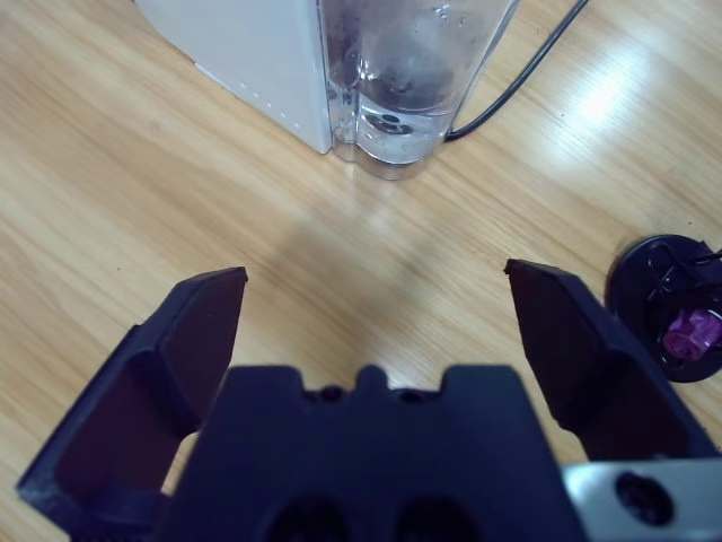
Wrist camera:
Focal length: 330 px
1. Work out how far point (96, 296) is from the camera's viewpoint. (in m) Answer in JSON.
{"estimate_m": 0.229}
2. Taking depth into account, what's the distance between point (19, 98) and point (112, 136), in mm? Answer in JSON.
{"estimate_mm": 88}
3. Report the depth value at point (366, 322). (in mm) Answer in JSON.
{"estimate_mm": 238}
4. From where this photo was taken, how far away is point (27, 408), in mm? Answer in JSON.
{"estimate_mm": 216}
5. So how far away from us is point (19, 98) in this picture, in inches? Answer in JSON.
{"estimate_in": 9.7}
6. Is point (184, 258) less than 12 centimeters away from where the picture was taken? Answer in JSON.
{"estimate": false}
